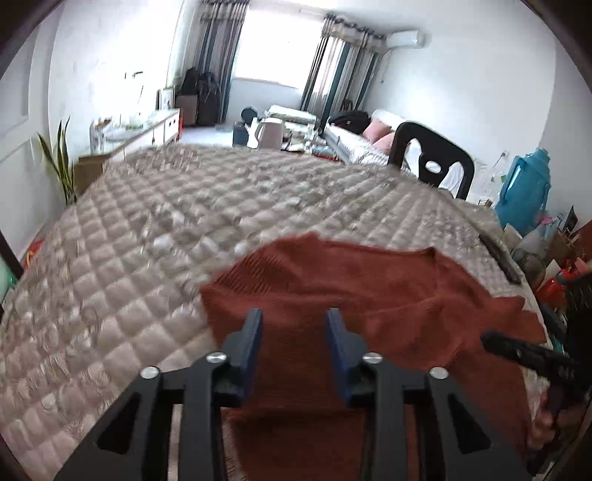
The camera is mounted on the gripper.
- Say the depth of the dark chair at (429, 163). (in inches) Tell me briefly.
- About 24.6in from the camera.
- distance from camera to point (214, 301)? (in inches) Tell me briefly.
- Maybe 6.4in.
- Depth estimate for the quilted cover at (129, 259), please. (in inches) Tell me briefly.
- Looks like 7.1in.
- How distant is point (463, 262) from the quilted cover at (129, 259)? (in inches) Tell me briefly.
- Around 18.8in, point to point.
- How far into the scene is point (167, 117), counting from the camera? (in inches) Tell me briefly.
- Roughly 74.5in.
